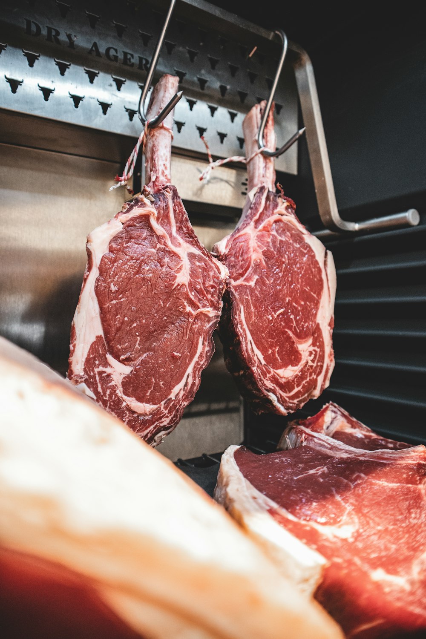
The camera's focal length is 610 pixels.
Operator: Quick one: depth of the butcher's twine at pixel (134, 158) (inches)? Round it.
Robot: 22in
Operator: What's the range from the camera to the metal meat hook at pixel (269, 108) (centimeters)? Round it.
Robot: 61cm
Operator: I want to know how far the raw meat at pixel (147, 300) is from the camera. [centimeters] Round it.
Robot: 51cm
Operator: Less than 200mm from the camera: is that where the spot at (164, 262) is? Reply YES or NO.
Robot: NO
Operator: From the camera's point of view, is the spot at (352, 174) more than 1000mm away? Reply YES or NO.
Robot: NO
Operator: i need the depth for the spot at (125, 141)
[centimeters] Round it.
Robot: 59cm
